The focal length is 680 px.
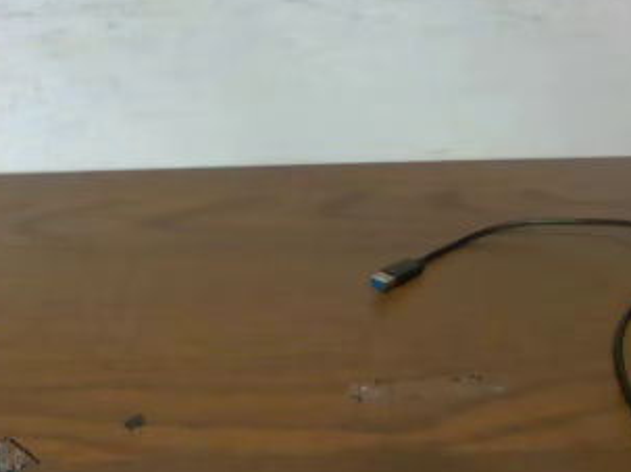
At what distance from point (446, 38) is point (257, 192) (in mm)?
203

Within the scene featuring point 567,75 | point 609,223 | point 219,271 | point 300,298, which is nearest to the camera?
point 300,298

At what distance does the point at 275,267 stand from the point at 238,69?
20.0 cm

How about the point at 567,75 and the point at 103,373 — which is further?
the point at 567,75

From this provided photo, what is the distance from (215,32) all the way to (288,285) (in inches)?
9.54

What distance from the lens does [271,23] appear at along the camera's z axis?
0.564 meters

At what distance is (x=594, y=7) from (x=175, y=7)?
0.340 metres

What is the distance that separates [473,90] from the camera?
58.6cm

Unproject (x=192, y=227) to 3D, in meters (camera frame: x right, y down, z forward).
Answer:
(-0.094, -0.006, 0.525)

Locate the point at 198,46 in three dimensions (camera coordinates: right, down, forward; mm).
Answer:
(-96, -157, 574)

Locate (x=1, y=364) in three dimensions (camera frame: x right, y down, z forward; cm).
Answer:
(-18.0, 7.4, 38.7)

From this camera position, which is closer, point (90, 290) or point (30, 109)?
point (90, 290)

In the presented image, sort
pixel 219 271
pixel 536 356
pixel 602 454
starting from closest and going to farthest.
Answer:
1. pixel 602 454
2. pixel 536 356
3. pixel 219 271

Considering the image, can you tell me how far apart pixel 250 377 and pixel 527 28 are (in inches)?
14.91

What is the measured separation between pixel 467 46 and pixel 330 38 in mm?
115

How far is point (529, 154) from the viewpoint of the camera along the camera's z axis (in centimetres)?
61.3

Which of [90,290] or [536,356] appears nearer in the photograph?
[536,356]

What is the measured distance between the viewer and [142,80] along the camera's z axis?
58.9cm

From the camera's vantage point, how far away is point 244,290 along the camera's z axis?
0.446 meters

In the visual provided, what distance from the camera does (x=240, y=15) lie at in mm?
562

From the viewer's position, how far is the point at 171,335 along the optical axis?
405mm

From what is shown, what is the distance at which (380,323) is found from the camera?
16.10 inches

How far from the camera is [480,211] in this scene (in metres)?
0.532
